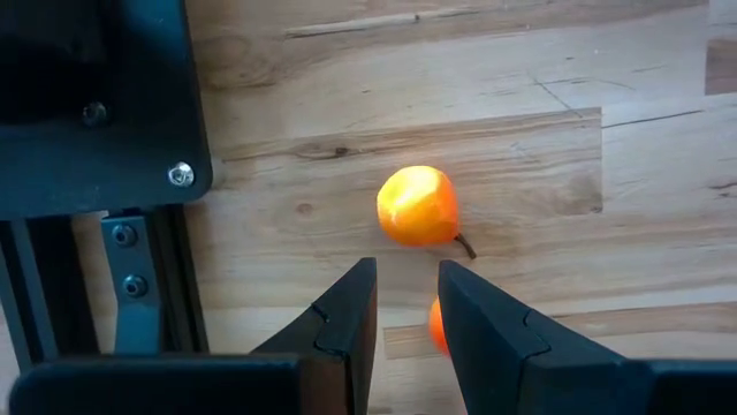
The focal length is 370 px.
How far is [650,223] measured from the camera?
0.16 meters

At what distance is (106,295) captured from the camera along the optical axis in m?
0.17

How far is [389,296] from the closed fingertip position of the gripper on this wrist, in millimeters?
62

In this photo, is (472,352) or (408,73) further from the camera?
(408,73)

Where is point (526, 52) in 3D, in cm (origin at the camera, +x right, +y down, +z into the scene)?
(6.2, -6.3, 14.8)

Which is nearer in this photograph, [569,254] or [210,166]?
[210,166]

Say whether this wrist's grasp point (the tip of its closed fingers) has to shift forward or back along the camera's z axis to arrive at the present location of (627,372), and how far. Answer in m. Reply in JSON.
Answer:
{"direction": "back", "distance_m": 0.073}

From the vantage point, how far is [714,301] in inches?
6.38

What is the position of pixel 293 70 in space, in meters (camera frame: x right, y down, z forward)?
(-0.032, -0.058, 0.154)

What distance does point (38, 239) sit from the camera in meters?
0.16

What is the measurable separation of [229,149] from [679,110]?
18.7cm

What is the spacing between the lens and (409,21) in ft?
0.49

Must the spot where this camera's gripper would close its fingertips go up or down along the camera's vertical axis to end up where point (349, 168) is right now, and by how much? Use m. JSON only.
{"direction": "up", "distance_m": 0.037}

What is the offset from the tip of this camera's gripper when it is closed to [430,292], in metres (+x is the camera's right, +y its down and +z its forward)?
(0.016, 0.017, 0.057)

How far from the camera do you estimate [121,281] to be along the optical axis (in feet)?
0.48

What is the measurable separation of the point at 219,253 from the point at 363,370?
0.11 meters

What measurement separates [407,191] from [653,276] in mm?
119

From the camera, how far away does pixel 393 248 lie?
0.16 m

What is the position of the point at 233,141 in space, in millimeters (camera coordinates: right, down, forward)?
(-60, -30, 160)

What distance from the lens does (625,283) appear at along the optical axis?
162 millimetres

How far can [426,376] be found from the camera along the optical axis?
17.4 centimetres

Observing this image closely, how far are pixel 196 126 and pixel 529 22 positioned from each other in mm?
134

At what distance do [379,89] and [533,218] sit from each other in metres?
0.09

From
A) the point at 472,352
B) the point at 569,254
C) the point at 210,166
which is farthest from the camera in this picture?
the point at 569,254

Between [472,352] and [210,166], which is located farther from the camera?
[210,166]

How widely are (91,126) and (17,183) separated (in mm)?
39

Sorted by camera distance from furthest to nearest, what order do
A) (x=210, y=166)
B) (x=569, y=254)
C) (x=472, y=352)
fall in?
(x=569, y=254), (x=210, y=166), (x=472, y=352)
